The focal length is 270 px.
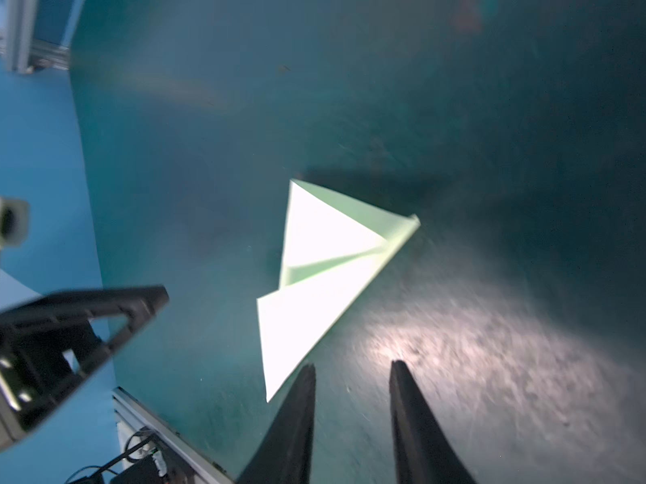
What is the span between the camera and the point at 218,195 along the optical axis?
0.912 ft

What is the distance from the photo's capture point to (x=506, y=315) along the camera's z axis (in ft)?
0.40

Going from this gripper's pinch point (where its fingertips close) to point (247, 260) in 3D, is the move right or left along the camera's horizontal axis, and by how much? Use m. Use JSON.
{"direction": "left", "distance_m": 0.076}

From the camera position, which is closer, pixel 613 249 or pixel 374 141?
pixel 613 249

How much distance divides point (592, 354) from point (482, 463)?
0.08 metres

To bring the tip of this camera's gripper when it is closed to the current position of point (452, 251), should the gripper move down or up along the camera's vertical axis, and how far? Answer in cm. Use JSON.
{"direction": "up", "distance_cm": 4.0}

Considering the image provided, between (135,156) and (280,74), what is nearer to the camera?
(280,74)

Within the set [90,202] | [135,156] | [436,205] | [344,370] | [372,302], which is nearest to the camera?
[436,205]

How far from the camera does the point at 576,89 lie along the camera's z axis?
0.09 meters

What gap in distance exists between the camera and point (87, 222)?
64.9cm

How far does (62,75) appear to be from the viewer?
2.048 feet

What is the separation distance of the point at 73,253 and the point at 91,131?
0.811ft

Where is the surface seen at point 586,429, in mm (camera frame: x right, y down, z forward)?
(110, 74, 109)

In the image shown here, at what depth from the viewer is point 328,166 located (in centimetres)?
18.0

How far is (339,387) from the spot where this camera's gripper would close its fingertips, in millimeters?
118

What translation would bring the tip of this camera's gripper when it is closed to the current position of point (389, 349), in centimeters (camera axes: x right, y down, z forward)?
(3.5, 1.7, 7.1)

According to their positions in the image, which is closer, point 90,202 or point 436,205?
point 436,205

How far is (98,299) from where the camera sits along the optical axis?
0.633ft

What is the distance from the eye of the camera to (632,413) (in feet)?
0.32

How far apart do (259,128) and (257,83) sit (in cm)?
3.3

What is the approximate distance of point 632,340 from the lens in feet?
0.31

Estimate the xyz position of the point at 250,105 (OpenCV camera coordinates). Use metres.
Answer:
(-0.060, -0.108, 0.227)

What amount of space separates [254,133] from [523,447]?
0.25 meters

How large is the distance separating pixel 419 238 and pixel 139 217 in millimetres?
446

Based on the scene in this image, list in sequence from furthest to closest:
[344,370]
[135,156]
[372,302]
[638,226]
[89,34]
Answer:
[89,34] → [135,156] → [344,370] → [372,302] → [638,226]

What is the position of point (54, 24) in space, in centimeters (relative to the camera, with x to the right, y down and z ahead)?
(-53.7, -41.0, 56.8)

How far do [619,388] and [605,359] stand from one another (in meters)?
0.01
